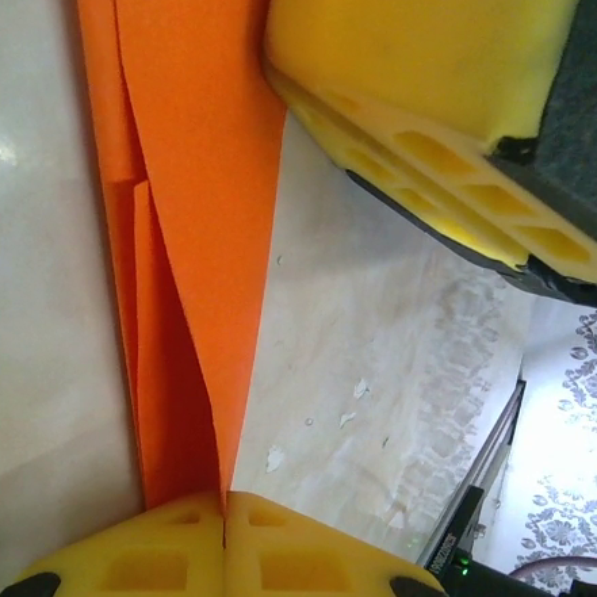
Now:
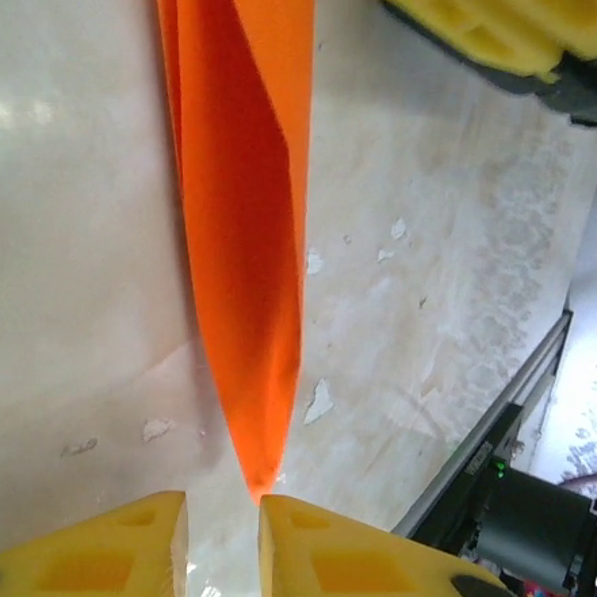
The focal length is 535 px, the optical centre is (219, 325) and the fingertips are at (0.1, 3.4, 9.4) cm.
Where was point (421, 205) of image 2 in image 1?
[383, 356]
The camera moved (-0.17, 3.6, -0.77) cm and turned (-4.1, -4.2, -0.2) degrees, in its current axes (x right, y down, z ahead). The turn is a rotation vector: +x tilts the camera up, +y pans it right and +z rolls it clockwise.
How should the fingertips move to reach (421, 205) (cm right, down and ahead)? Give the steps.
Match in image 1: (383, 356)
Lens distortion: small
Without the rotation = (383, 356) rotated by (4.1, 4.2, 0.2) degrees = (427, 319)
Parallax in y = 319 - 205 = 114 px
Pixels from centre = 319 - 325 = -6 px
Depth = (focal length * move down - pixels from centre * move ahead) / parallax = (535 * 3.6 - (-6) * (-0.77)) / 114 = (1926 - 4.62) / 114 = 1921.38 / 114 = 16.9 cm
Right of the camera = (x - centre x) * depth / focal length = (421 - 219) * 16.9 / 535 = 6.4 cm
Down from the camera = (y - centre y) * depth / focal length = (205 - 325) * 16.9 / 535 = -3.8 cm
Offset = (right, down, depth) - fingertips = (6.4, -3.8, 16.9) - (0.1, 3.4, 9.4) = (6.3, -7.2, 7.5) cm
Between the fingers? no
